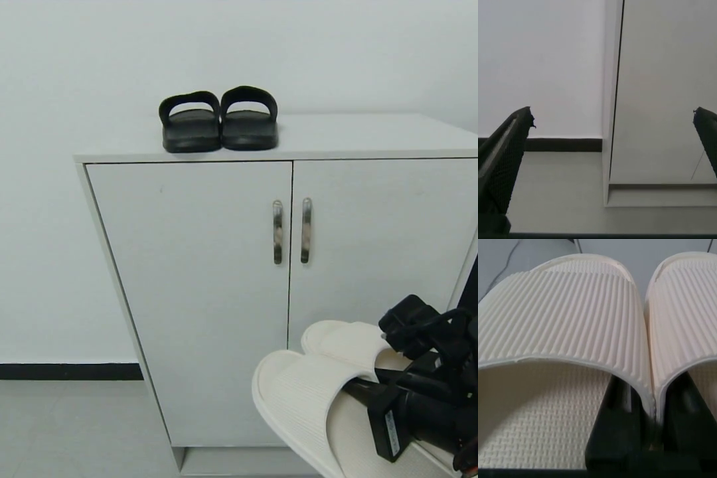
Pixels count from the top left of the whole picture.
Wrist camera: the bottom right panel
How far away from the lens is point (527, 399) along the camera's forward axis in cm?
12.9

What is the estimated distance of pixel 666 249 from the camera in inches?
11.04

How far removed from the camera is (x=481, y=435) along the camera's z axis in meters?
0.133

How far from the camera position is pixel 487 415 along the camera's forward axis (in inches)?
5.37

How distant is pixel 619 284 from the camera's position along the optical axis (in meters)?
0.132
